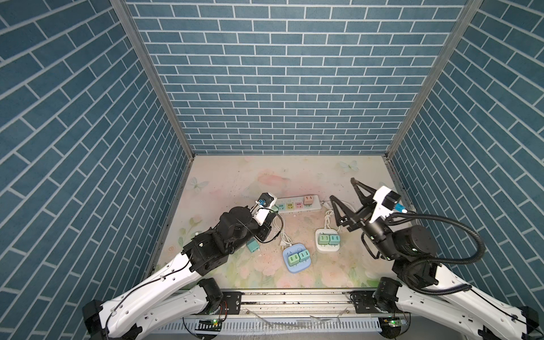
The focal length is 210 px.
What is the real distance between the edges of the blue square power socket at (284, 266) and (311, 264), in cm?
10.5
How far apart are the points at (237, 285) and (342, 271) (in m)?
0.412
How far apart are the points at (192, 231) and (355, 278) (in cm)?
71.3
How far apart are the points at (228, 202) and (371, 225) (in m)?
0.725
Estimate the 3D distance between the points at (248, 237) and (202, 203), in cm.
57.9
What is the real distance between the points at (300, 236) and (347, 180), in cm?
41.1
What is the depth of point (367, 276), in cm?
81.9
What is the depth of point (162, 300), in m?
0.452
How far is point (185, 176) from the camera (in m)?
1.195
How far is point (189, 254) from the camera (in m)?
0.474
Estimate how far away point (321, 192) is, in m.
1.070
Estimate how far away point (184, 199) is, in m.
1.048
